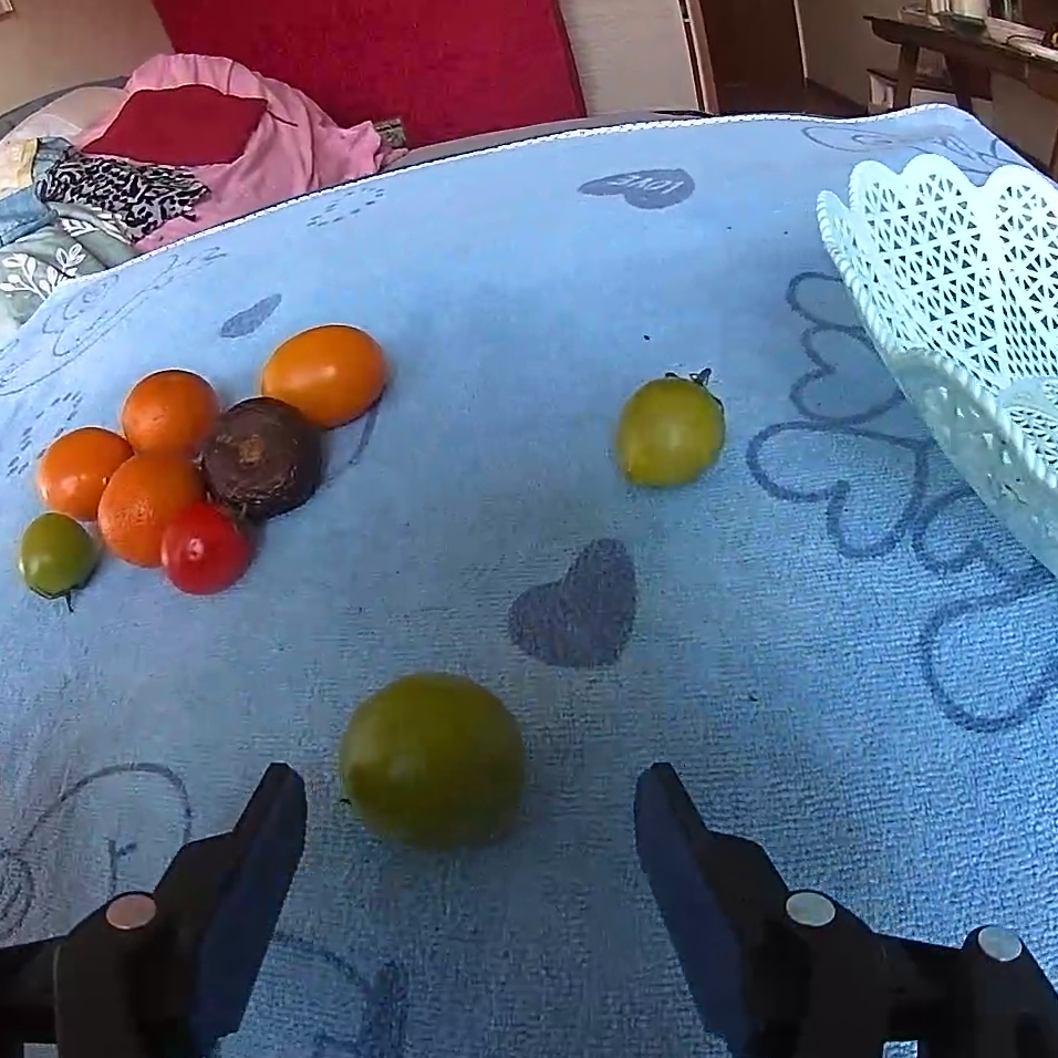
To fit around the large green tomato @ (434, 757), the fingers should spread 0.035 m.
Taking depth into account, the yellow-green tomato @ (672, 431) and the large green tomato @ (434, 757) are 0.099 m apart.
